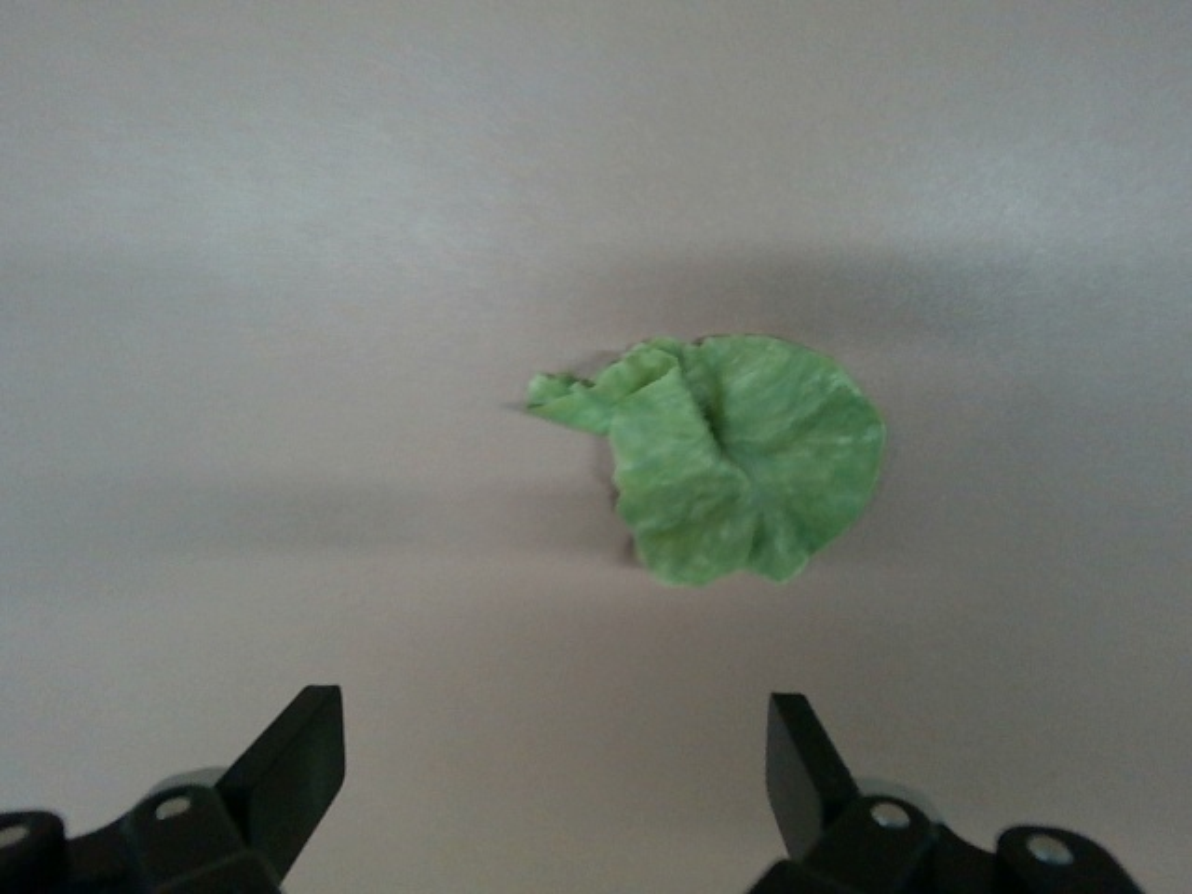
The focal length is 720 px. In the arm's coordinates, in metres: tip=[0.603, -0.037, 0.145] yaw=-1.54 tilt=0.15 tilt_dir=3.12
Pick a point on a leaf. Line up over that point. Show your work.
Leaf: at (747, 442)
Where the gripper would land: (579, 518)
Error right in the image ≈ 0.070 m
Error up in the image ≈ 0.033 m
Image right, in the arm's axes = (cos(yaw), sin(yaw)) = (cos(-1.54), sin(-1.54)) = (0.031, -1.000)
Image up, in the arm's axes = (-sin(yaw), cos(yaw)) = (1.000, 0.031)
Move = error right * image right + error up * image up = 0.070 * (0.031, -1.000) + 0.033 * (1.000, 0.031) = (0.035, -0.069) m
Target = tip + move = (0.603, -0.037) + (0.035, -0.069) = (0.638, -0.106) m
Length of the move = sqrt(0.035^2 + (-0.069)^2) = 0.077 m
Already lined up (within 0.02 m)? 0.077 >= 0.02, so no
